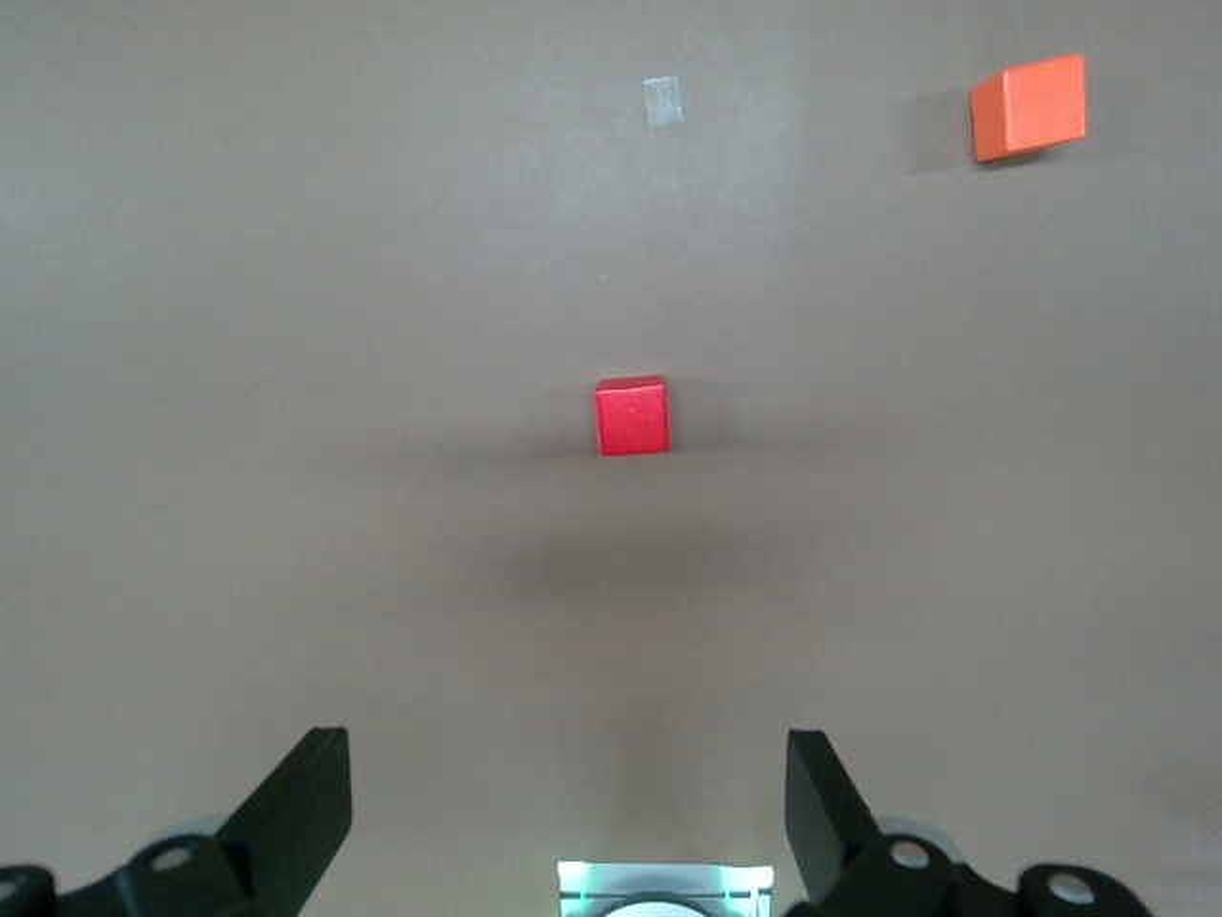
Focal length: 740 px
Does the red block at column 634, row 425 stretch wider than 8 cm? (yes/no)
no
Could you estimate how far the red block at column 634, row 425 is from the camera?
The red block at column 634, row 425 sits about 52.0 cm away.
